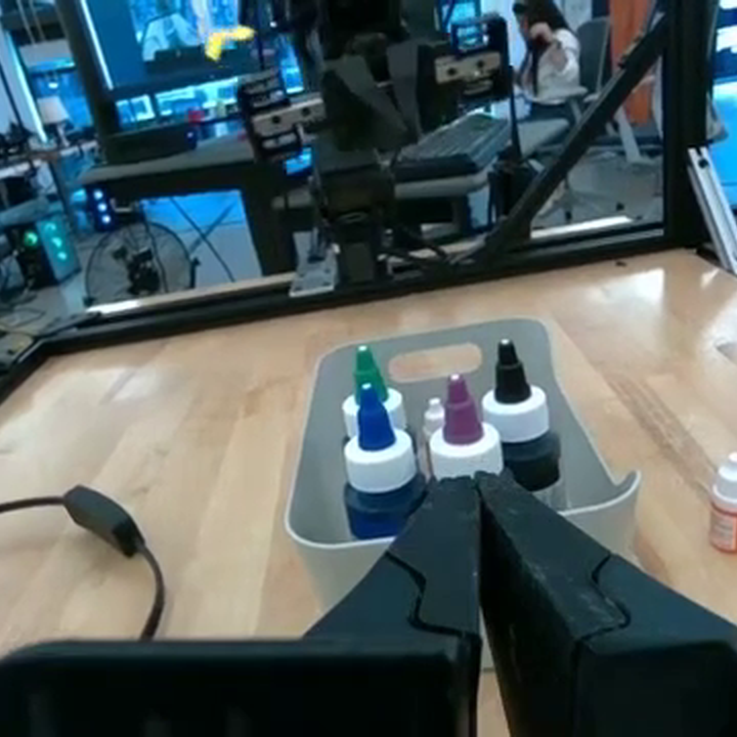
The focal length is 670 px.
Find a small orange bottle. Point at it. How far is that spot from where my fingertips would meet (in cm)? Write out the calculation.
Where the fingertips would meet: at (468, 490), depth ≈ 11.0 cm
Small orange bottle: at (735, 490), depth ≈ 31.2 cm
Ahead = object depth - fingertip depth = 31.2 - 11.0 = 20.2 cm
Right of the fingertips ≈ 14.6 cm
Down from the fingertips ≈ 3.6 cm
Total distance = sqrt(ahead^2 + right^2 + down^2) = sqrt(20.2^2 + 14.6^2 + 3.6^2) = 25.2 cm
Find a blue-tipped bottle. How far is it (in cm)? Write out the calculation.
Position in the image: (385, 482)
Opposite edges: (347, 462), (416, 462)
Size in the image = 416 - 347 = 69 px
Physical size ≈ 2.8 cm
Distance from the camera = focal length * physical size / size in the image = 670 * 2.8 / 69 = 27.2 cm
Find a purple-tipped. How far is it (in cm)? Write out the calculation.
Position in the image: (463, 430)
Opposite edges: (462, 377), (462, 445)
Size in the image = 445 - 377 = 68 px
Physical size ≈ 2.6 cm
Distance from the camera = focal length * physical size / size in the image = 670 * 2.6 / 68 = 25.6 cm
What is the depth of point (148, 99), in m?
1.194
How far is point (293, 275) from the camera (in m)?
0.840
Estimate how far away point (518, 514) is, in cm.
8.8
